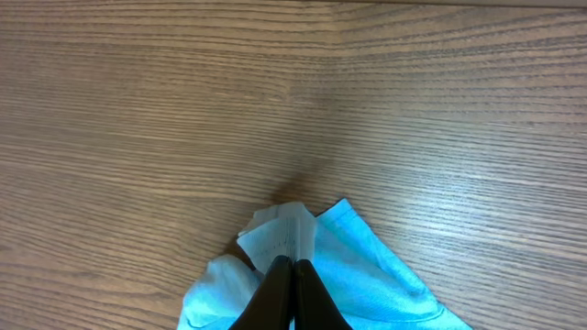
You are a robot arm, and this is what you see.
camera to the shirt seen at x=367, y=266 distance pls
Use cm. 20.9
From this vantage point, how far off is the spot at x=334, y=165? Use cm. 22.5
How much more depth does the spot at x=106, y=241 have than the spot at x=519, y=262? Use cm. 6.8
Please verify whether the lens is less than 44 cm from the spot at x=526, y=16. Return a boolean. true
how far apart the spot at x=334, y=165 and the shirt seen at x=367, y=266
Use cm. 7.6
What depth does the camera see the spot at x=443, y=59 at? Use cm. 21.3
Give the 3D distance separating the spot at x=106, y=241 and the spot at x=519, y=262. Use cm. 32.2
